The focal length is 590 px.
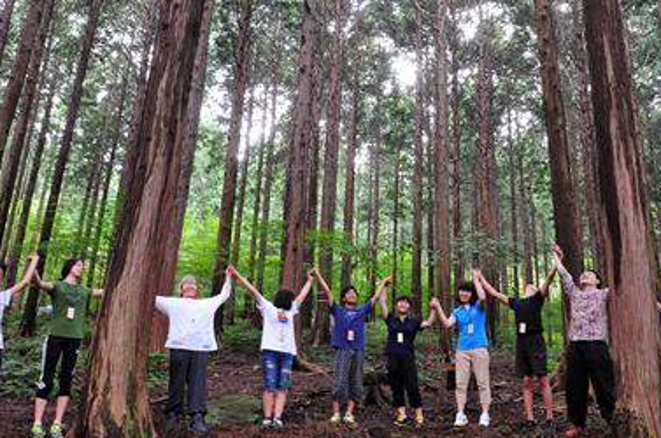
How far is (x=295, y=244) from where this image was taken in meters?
12.9

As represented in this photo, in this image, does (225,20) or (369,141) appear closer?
(225,20)

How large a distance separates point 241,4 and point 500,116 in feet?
49.2

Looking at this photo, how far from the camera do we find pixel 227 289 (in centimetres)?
700

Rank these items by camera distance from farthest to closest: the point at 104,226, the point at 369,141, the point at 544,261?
the point at 544,261 → the point at 369,141 → the point at 104,226

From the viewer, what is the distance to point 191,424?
6837 mm

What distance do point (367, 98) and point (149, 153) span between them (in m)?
27.3

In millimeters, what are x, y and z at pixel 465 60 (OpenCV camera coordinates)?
(5719, -6720, 24140)

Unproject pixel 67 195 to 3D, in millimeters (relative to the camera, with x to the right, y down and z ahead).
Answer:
(-15124, -1434, 34728)

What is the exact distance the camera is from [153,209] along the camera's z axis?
14.8 ft

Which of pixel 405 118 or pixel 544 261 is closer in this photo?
pixel 405 118

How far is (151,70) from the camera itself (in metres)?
4.82

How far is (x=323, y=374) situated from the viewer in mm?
12988

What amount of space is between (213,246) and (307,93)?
7113 millimetres

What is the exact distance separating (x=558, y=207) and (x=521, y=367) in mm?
3110

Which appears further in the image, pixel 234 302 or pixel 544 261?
pixel 544 261

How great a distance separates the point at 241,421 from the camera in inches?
304

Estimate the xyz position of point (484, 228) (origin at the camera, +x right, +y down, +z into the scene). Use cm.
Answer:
(537, 32, 2011)

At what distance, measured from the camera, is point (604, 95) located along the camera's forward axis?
536 cm

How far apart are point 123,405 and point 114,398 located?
0.08 metres

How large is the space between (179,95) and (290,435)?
13.1 feet

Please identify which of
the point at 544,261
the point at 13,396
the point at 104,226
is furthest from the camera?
the point at 544,261

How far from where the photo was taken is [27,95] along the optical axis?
15.4 metres
